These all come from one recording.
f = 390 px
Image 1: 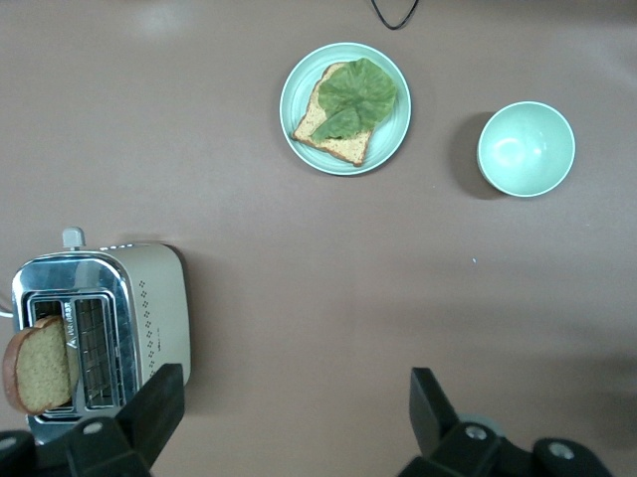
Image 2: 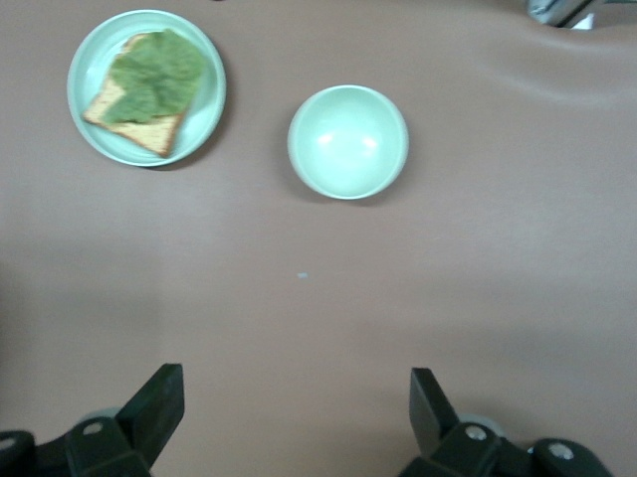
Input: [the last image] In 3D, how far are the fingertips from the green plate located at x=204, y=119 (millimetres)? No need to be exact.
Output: roughly 428 millimetres
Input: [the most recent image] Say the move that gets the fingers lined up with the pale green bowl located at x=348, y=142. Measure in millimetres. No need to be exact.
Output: 45 millimetres to the right and 161 millimetres up
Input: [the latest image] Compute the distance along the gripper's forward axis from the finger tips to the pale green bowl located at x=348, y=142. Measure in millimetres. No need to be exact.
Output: roughly 346 millimetres
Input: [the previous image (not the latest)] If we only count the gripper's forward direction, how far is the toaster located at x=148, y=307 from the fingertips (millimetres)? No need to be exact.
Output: roughly 338 millimetres
